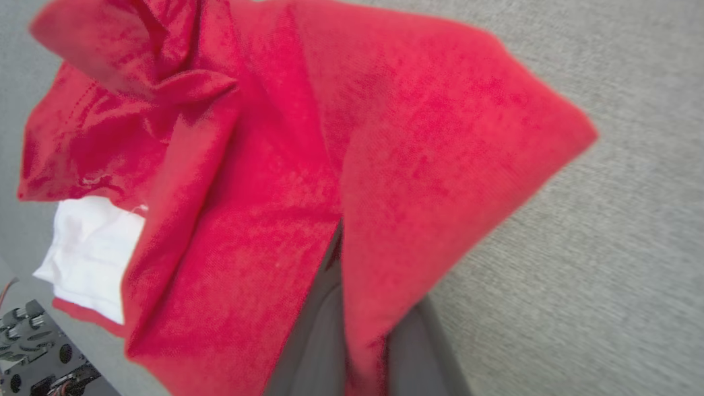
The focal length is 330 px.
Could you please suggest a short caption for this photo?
Red cloth on a grey surface
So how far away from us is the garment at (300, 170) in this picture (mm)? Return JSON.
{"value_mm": 148}
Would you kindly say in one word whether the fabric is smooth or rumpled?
rumpled
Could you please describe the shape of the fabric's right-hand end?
a pointed corner
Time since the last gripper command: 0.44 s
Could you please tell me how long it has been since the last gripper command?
0.44 s
